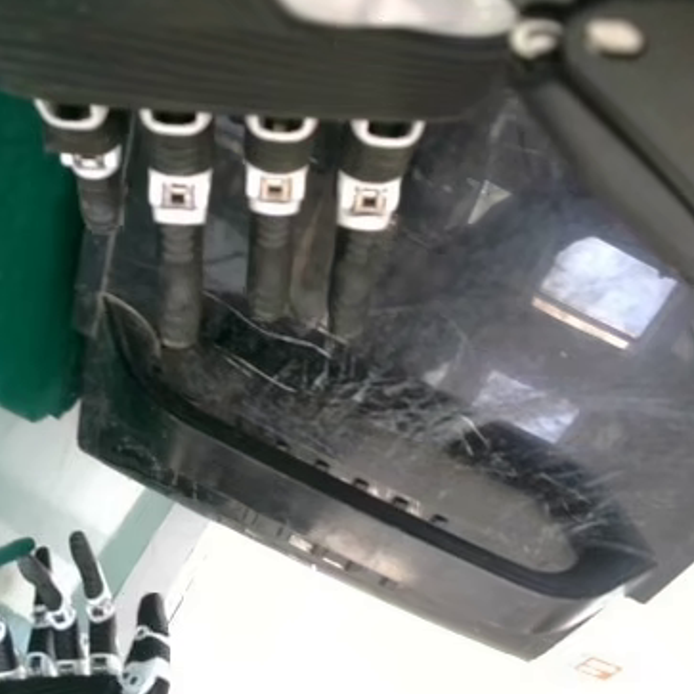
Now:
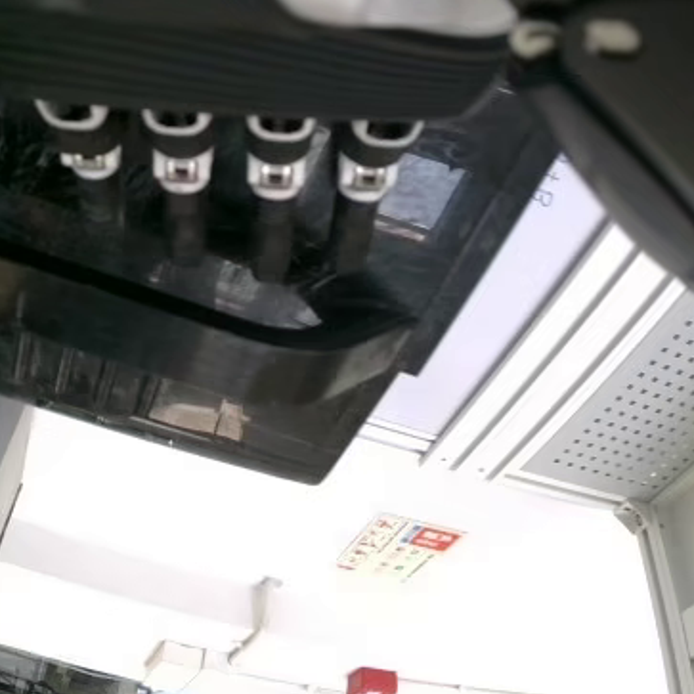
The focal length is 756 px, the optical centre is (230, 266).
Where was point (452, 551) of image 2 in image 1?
[612, 681]
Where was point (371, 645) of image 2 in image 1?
out of view
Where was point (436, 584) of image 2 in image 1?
out of view
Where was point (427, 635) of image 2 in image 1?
out of view
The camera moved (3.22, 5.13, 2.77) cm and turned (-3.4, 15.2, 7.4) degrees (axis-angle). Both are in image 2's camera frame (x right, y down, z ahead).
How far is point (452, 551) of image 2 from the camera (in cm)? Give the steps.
Match in image 1: (612, 681)
Lens distortion: too large to triangulate
Depth ≈ 81.5 cm
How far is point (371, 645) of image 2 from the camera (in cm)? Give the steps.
Match in image 1: out of view, so can't triangulate
Depth ≈ 86.2 cm
